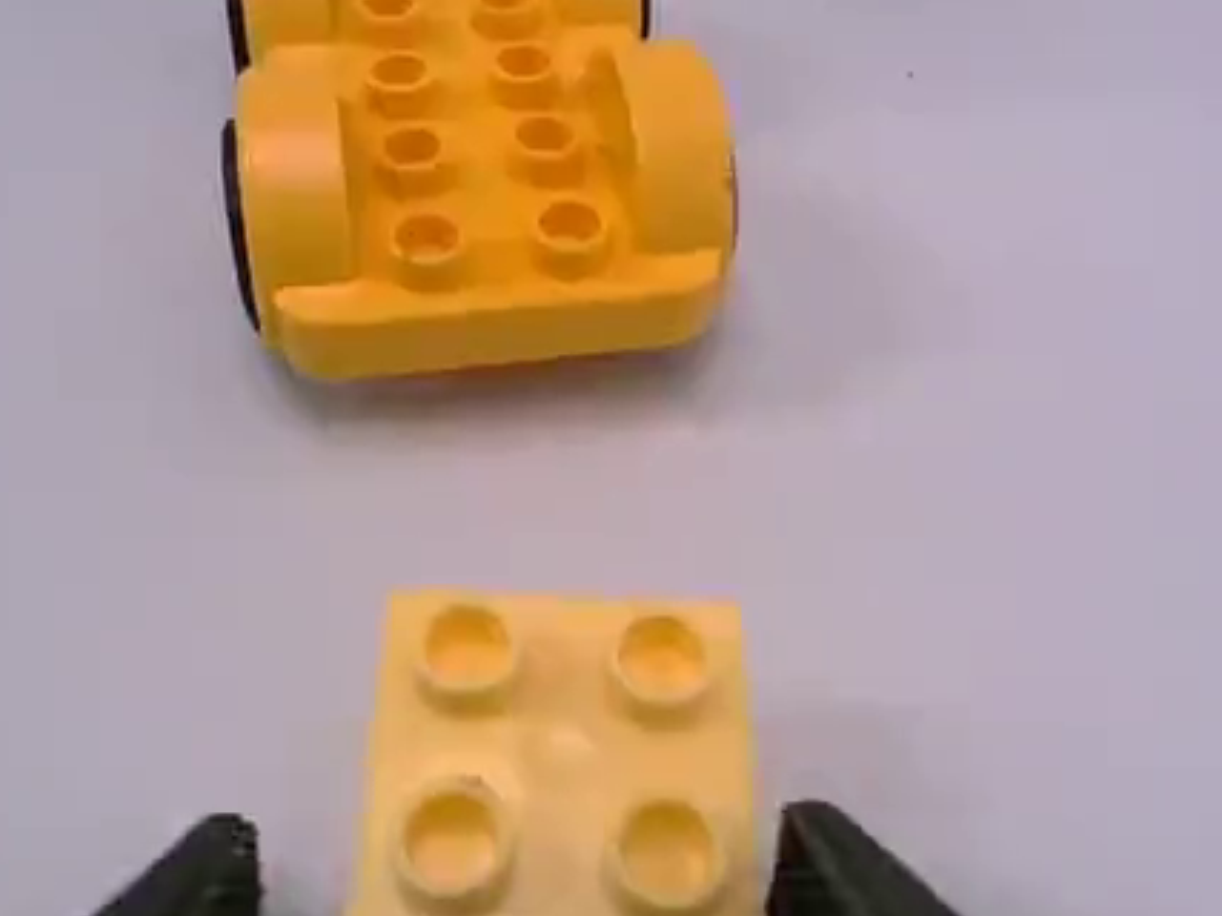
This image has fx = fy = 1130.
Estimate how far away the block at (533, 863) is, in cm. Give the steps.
True span ≈ 3.0 cm
Opposite edges: (359, 863), (754, 863)
Span in the image = 754 - 359 = 395 px
Distance from the camera = focal length × true span / span in the image = 1130 × 3.0 / 395 = 8.6 cm
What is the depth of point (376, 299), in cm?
12.4
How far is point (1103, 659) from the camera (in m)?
0.120
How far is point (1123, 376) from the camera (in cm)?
14.6
